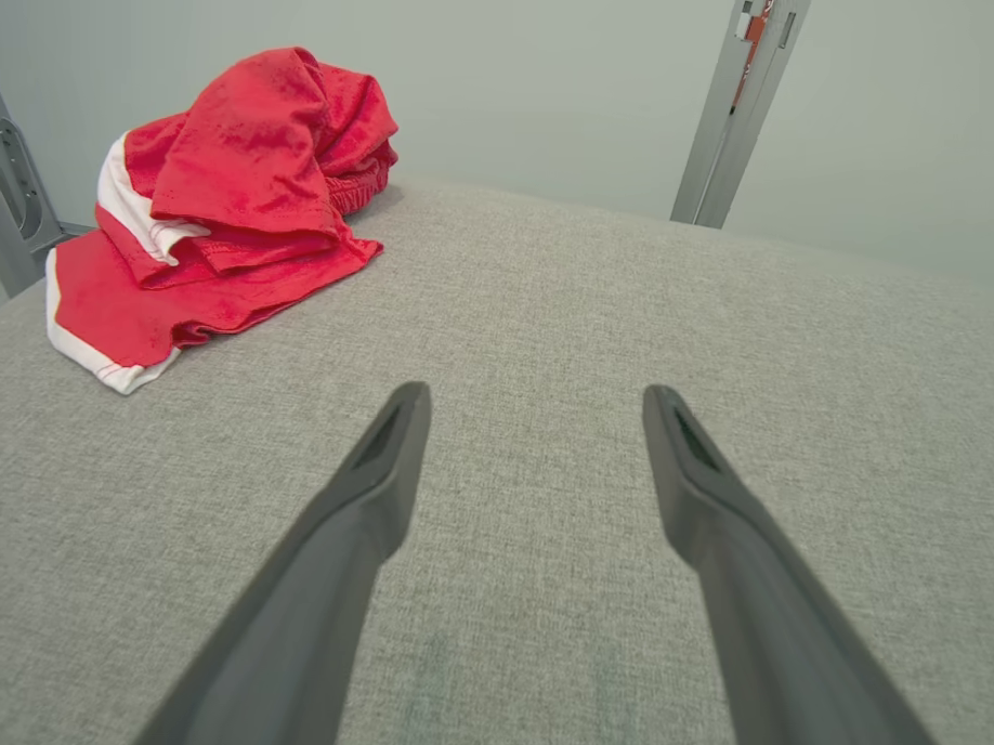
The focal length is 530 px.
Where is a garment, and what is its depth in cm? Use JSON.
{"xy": [234, 180], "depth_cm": 28.9}
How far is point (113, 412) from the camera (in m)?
0.203
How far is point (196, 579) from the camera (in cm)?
15.8
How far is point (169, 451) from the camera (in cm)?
19.0
